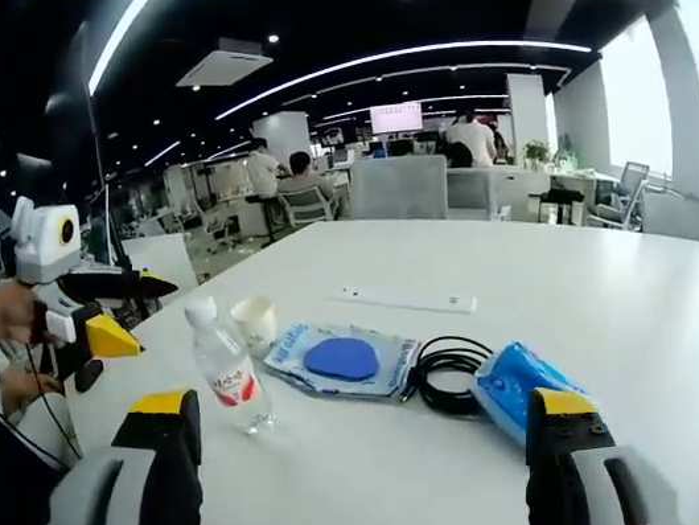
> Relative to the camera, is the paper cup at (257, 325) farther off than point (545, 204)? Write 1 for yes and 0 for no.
0
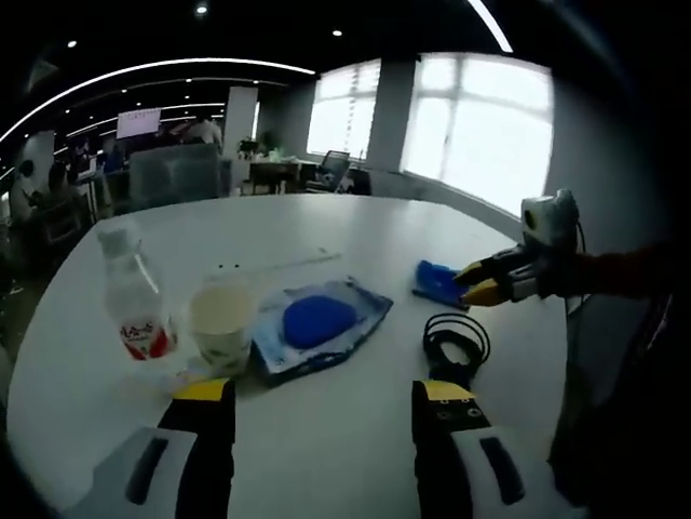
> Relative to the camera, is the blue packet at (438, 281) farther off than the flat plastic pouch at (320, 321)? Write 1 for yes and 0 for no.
1
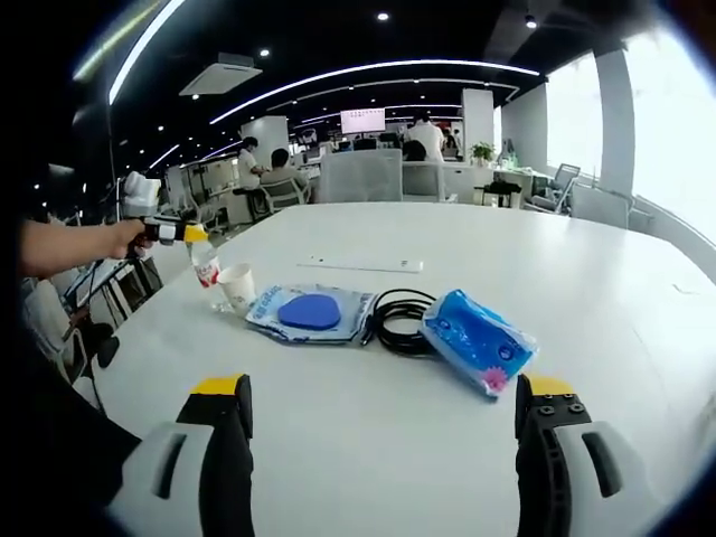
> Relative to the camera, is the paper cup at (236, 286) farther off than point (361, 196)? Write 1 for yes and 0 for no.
0
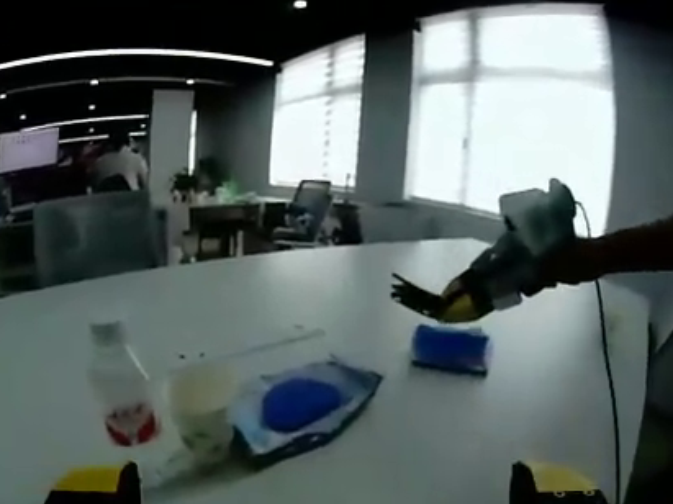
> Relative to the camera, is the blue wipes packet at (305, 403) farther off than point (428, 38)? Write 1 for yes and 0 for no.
0
